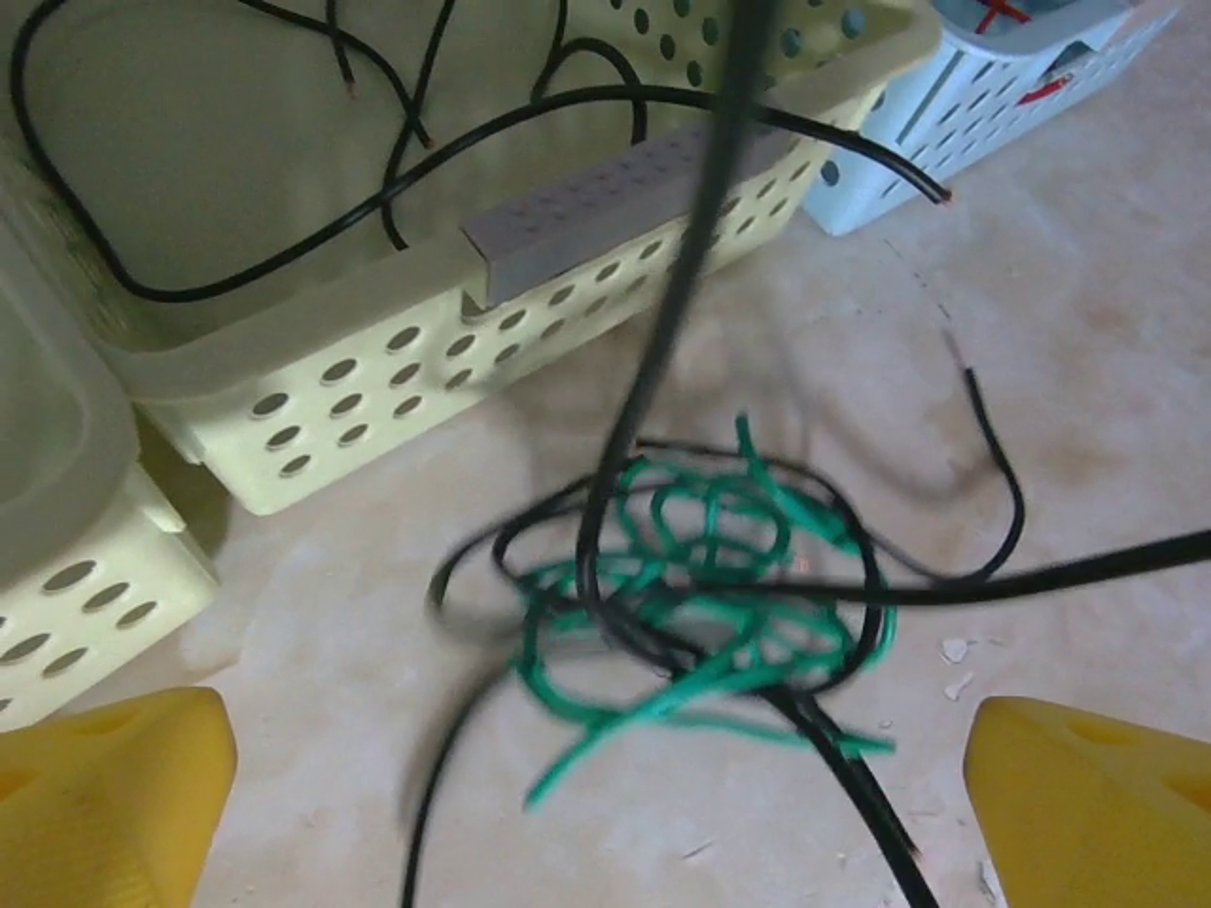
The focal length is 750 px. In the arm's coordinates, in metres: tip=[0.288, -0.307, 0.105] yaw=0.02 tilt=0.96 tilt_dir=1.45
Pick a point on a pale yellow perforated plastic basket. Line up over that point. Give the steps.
Pale yellow perforated plastic basket: pixel (388, 358)
Going straight down, the gripper lands at: (521, 789)
Offset right in the image ~ -0.037 m
Offset up in the image ~ 0.074 m
Image right, in the arm's axes = (cos(yaw), sin(yaw)) = (cos(0.02), sin(0.02)) = (1.000, 0.020)
Image up, in the arm's axes = (-sin(yaw), cos(yaw)) = (-0.020, 1.000)
Move = offset right * image right + offset up * image up = -0.037 * (1.000, 0.020) + 0.074 * (-0.020, 1.000) = (-0.038, 0.073) m
Target = tip + move = (0.288, -0.307) + (-0.038, 0.073) = (0.250, -0.234) m
Distance to move = sqrt((-0.038)**2 + 0.073**2) = 0.082 m
Lined up before the move (within 0.02 m)? 0.082 >= 0.02, so no
